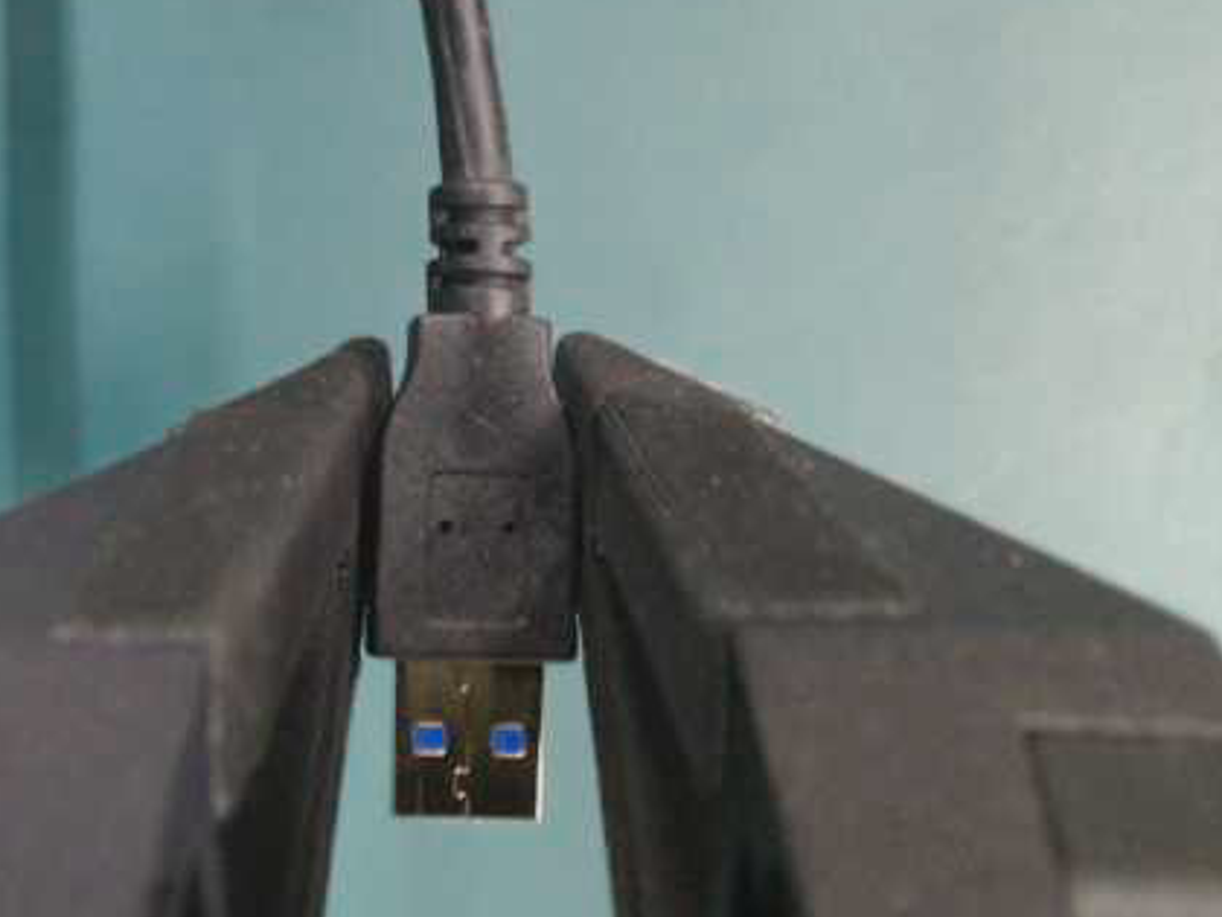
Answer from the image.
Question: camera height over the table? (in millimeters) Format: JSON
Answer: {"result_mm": 197}

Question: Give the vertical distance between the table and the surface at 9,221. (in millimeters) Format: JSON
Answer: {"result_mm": 0}

